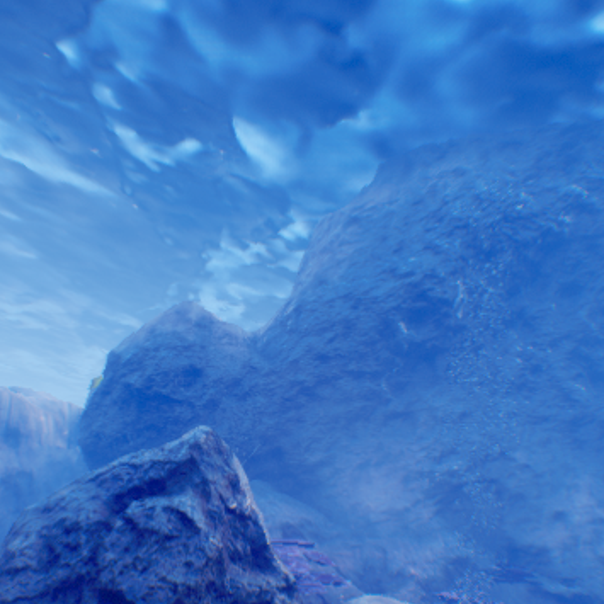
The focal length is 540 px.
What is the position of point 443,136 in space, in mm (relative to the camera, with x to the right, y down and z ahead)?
(2980, -3479, 13313)

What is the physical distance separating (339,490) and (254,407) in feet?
7.77

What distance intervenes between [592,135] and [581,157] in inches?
20.1

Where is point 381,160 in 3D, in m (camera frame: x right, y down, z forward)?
(1.79, -3.23, 14.16)

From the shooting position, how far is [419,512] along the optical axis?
1004 centimetres

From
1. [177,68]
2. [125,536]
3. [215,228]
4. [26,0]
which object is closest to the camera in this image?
[125,536]

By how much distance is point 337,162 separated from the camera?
1429 centimetres

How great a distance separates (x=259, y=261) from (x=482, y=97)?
932 centimetres

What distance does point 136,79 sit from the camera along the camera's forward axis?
11.9 meters

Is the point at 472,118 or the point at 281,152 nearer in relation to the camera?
the point at 472,118

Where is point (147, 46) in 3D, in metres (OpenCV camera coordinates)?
(-3.09, -4.85, 11.17)

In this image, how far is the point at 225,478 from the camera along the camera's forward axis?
5861 mm

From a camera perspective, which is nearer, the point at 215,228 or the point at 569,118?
the point at 569,118

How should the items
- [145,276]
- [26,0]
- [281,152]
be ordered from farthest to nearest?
[145,276] > [281,152] > [26,0]

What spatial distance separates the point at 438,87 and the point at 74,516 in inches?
413

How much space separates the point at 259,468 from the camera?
34.9ft

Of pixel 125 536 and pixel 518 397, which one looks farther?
pixel 518 397

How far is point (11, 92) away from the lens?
40.6ft

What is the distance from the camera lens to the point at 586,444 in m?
11.3

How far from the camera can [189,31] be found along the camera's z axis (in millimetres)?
10844

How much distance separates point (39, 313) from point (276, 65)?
820 inches

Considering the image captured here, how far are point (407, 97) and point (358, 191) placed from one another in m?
3.43

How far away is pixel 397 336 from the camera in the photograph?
1123 cm
